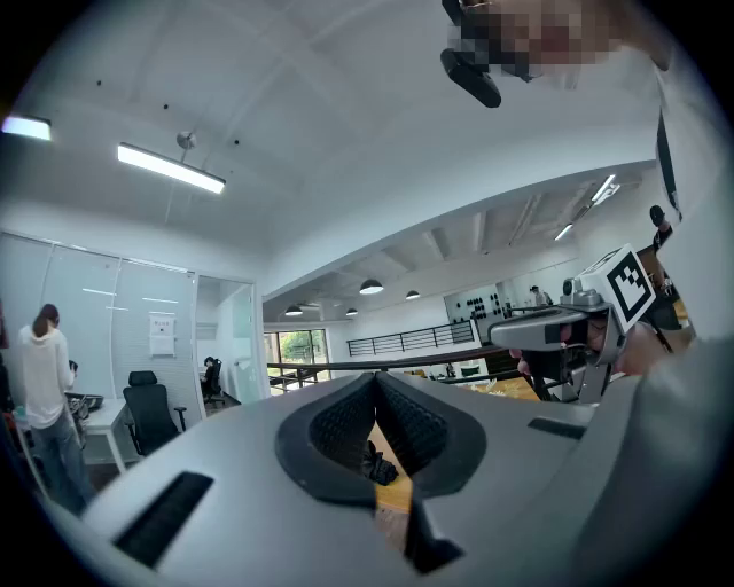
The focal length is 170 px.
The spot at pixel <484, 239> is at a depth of 5.04 metres.
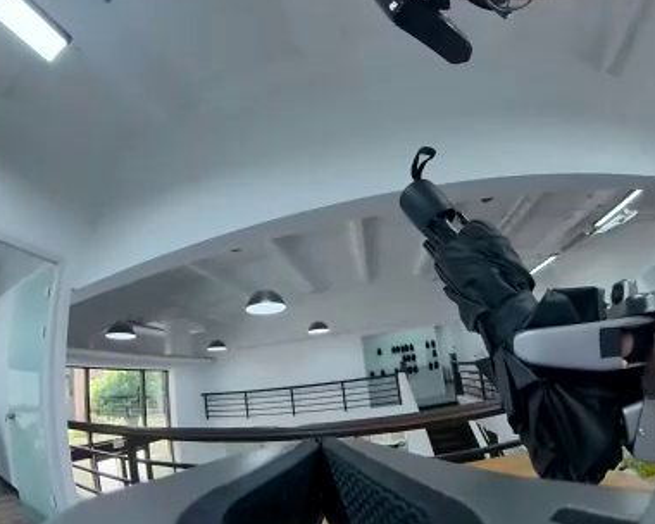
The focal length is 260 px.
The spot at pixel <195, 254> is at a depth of 1.63 metres.
